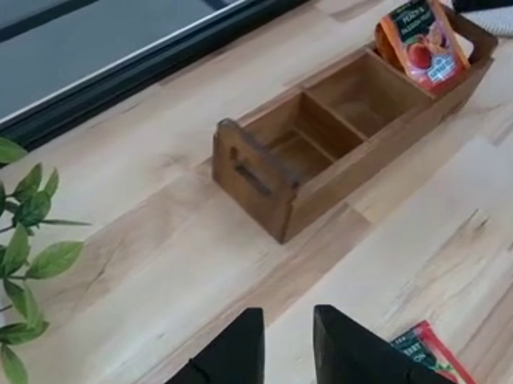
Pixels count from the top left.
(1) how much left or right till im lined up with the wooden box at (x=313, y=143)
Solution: Right by 1.5in
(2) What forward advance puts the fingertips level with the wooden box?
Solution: 10.6in
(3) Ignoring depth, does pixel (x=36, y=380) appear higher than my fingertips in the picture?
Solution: No
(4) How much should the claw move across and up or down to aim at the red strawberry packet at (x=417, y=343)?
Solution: Right by 3.9in / down by 3.9in
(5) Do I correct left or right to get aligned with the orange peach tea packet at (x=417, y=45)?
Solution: Right
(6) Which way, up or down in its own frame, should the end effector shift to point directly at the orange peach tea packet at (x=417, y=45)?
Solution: Up
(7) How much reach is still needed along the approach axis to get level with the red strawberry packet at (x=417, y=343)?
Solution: 6.1in
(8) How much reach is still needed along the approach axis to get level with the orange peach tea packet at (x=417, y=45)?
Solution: 11.6in
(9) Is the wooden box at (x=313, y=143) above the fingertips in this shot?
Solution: Yes
